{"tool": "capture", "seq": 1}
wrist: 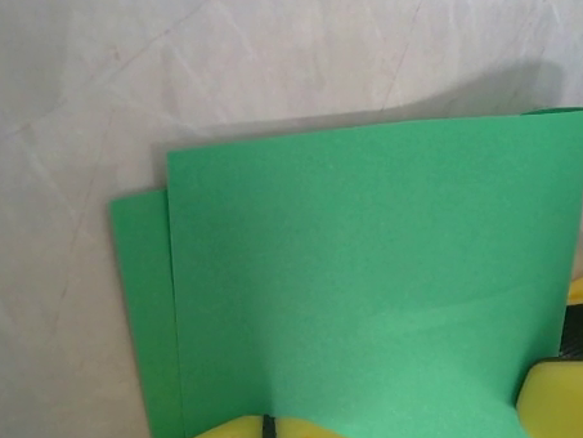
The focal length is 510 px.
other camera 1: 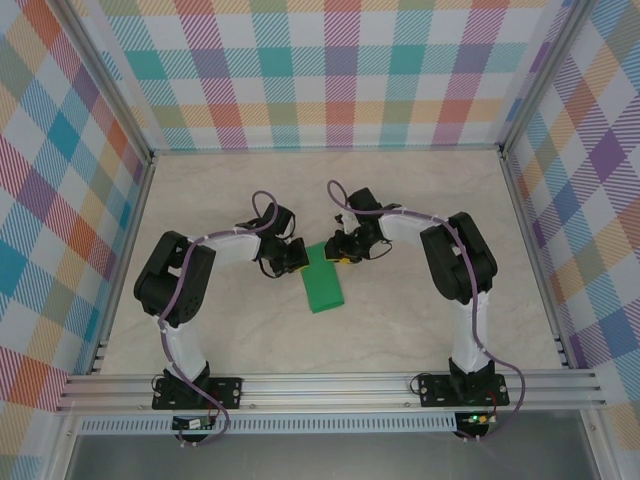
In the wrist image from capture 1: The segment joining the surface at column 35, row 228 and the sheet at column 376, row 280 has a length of 5.7 centimetres.
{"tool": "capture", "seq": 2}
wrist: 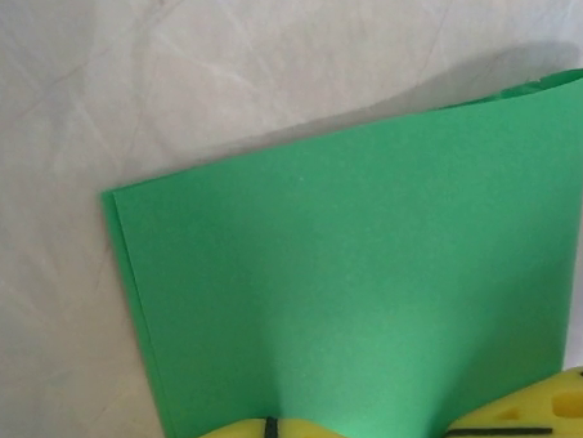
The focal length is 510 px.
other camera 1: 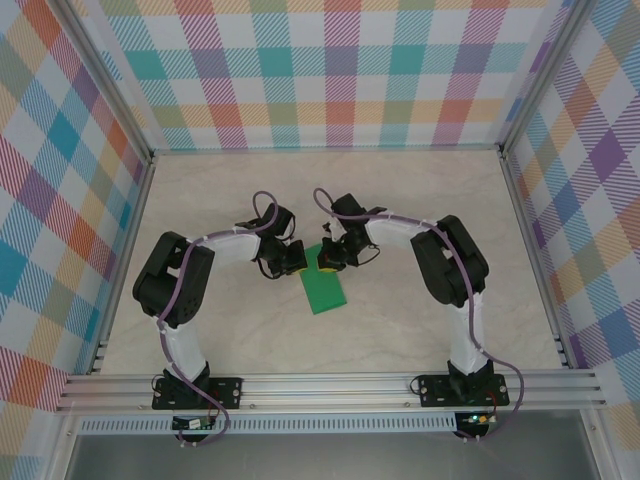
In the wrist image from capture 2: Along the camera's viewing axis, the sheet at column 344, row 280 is 8.8 centimetres out.
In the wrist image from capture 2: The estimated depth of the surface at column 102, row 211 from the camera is 6.4 centimetres.
